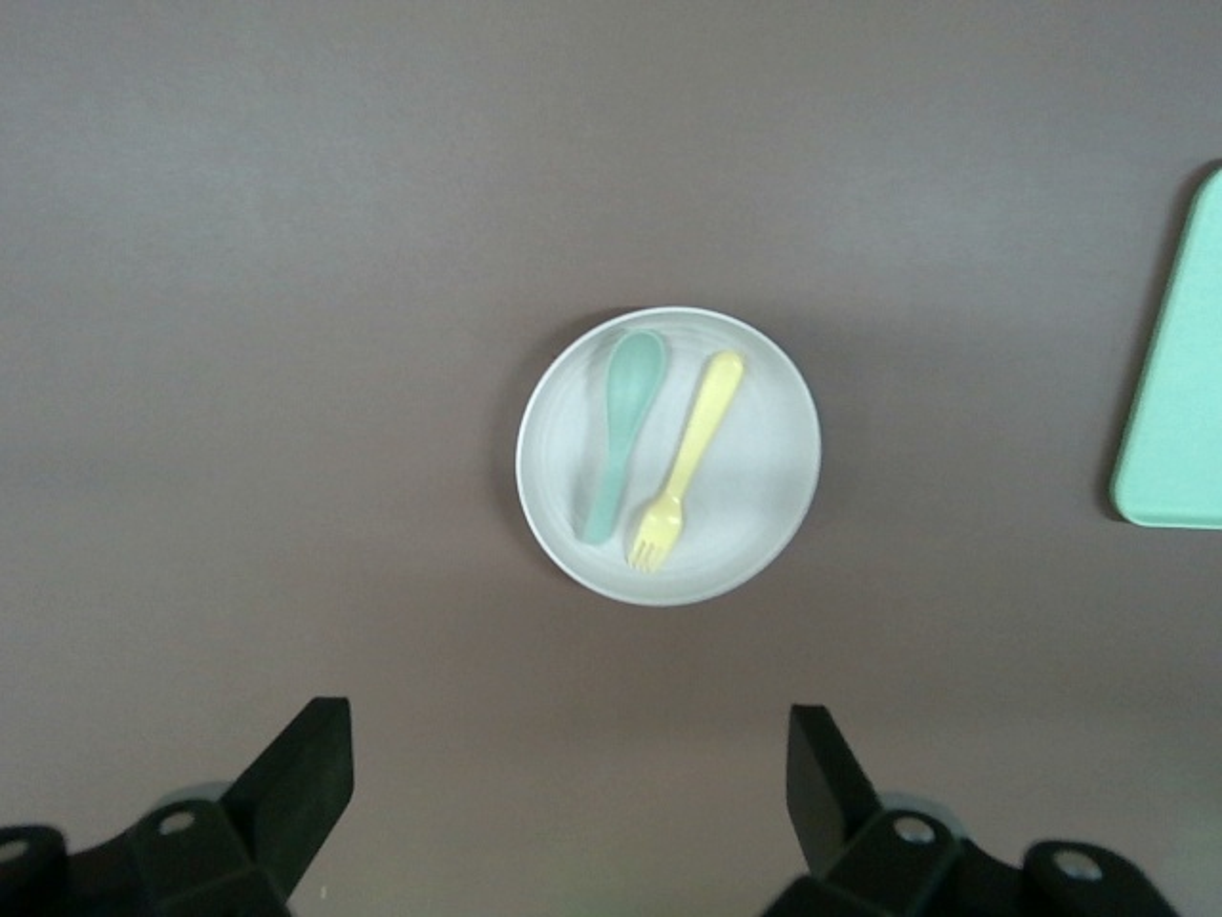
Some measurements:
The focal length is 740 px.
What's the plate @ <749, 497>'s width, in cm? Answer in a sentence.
The real width of the plate @ <749, 497> is roughly 19.9 centimeters.
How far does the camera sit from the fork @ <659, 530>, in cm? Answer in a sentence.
The fork @ <659, 530> appears at a camera distance of 50.1 centimeters.
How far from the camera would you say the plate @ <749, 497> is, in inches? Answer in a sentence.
The depth of the plate @ <749, 497> is 20.3 inches.
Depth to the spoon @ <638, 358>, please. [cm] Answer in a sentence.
The distance from the camera to the spoon @ <638, 358> is 46.5 centimeters.
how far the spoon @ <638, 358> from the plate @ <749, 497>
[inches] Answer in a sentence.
From the spoon @ <638, 358> to the plate @ <749, 497> it is 5.1 inches.
